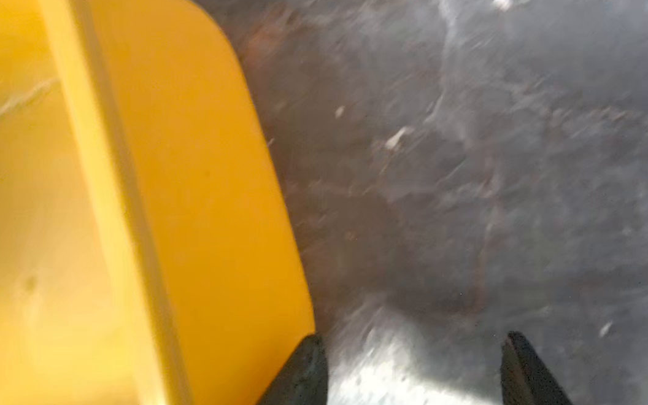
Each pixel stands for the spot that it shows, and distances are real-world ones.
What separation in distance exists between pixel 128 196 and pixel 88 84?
18 millimetres

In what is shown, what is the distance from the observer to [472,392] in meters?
0.118

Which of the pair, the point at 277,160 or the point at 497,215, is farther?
the point at 277,160

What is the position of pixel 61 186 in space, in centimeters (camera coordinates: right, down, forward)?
(-9.1, -0.8, 17.5)

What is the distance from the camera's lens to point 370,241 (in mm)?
128

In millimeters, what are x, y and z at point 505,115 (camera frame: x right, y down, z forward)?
(50, -22, 105)

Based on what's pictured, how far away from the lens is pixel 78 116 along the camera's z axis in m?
0.076

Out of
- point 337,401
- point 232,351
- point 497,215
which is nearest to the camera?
point 232,351

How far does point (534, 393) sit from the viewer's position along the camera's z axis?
0.074 m

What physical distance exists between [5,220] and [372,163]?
0.148 metres

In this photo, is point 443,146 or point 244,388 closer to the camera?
point 244,388

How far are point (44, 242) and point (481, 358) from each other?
16.1cm

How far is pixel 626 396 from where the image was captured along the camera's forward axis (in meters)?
0.100

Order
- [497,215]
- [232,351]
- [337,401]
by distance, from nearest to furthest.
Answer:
[232,351] → [497,215] → [337,401]

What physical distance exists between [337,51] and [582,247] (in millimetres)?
89

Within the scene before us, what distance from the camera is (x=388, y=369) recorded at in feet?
0.425

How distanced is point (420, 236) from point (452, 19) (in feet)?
0.196

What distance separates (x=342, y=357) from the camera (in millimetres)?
136

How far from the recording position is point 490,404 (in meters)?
0.117

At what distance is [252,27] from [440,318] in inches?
4.11

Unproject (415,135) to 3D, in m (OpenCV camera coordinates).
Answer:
(0.027, -0.019, 0.117)

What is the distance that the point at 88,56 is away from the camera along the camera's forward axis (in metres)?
0.076

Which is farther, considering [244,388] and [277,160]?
[277,160]
